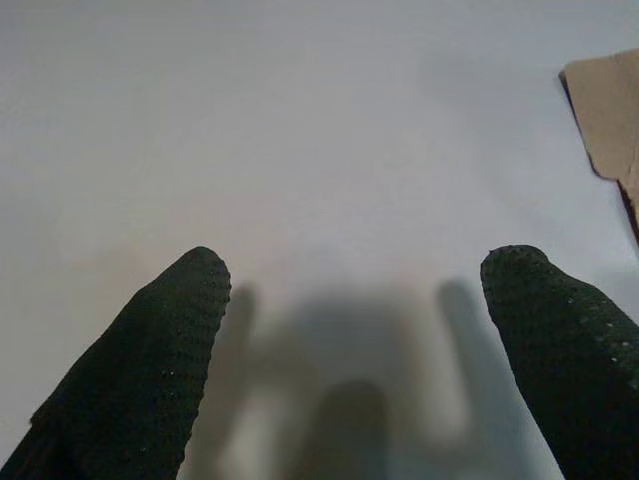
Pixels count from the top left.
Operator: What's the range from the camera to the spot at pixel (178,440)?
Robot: ~0.070 m.
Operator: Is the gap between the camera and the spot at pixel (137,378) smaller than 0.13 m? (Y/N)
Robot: Y.
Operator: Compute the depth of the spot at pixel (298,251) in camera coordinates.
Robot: ~0.157 m.
